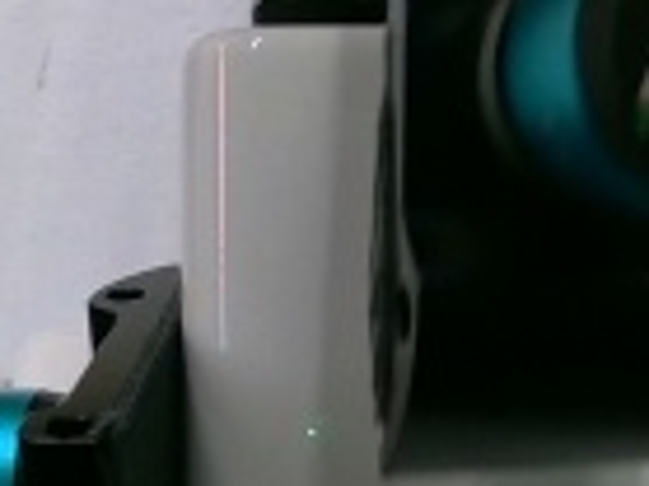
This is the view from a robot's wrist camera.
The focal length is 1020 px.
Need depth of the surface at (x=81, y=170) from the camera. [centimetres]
Maybe 29.1 centimetres.

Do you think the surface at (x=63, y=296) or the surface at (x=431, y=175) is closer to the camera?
The surface at (x=431, y=175), I think.

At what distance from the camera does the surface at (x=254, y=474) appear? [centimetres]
It's 9.1 centimetres away.

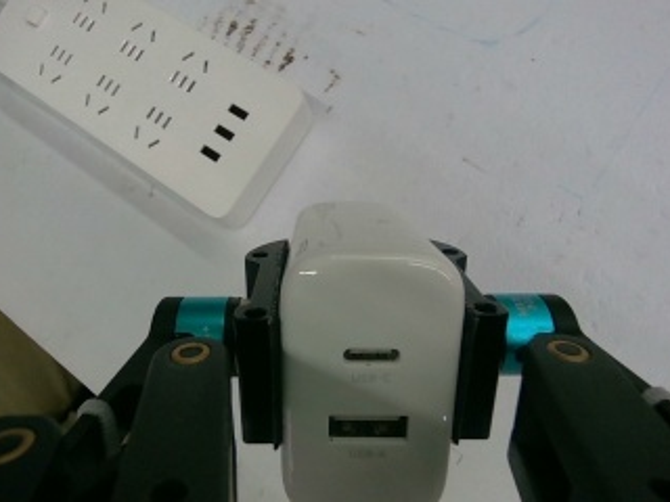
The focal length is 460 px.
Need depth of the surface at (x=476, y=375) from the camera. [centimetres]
Maybe 8.4 centimetres.

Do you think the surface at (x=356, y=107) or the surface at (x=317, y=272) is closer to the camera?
The surface at (x=317, y=272), I think.

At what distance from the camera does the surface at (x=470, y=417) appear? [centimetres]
It's 8.6 centimetres away.

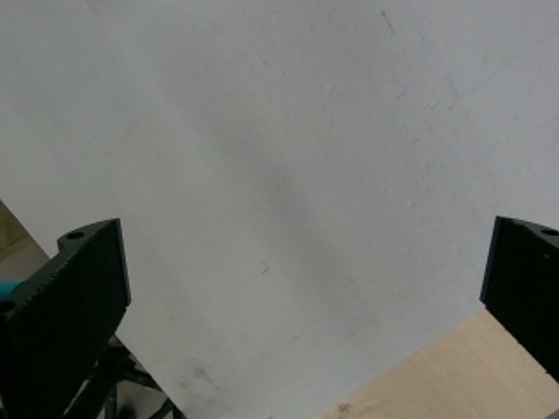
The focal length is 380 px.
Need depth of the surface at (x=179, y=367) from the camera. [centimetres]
Maybe 23.4 centimetres.

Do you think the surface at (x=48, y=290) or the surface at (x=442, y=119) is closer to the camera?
The surface at (x=48, y=290), I think.

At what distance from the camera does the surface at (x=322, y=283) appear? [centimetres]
It's 23.2 centimetres away.

